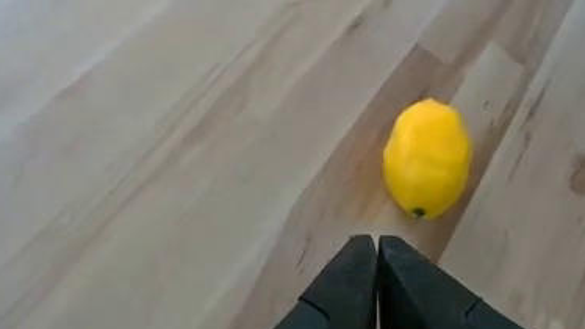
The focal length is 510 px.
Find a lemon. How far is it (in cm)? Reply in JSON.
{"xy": [426, 157], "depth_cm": 26.7}
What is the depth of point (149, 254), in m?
0.248
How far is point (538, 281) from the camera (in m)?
0.312
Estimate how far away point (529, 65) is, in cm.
38.8
